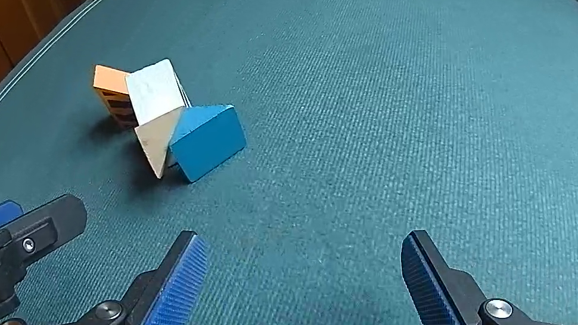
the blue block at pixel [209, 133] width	4 centimeters
